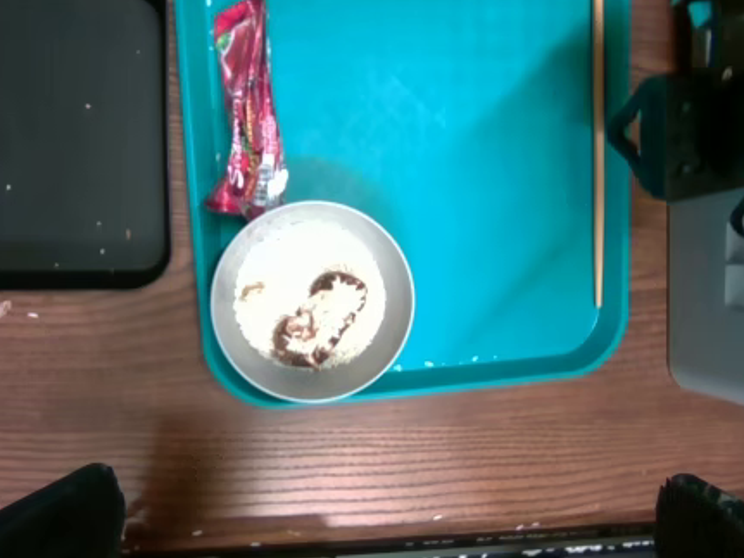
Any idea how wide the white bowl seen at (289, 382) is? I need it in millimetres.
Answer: 123 mm.
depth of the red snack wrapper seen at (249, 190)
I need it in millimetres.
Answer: 328 mm.
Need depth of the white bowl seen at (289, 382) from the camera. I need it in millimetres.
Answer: 346 mm.
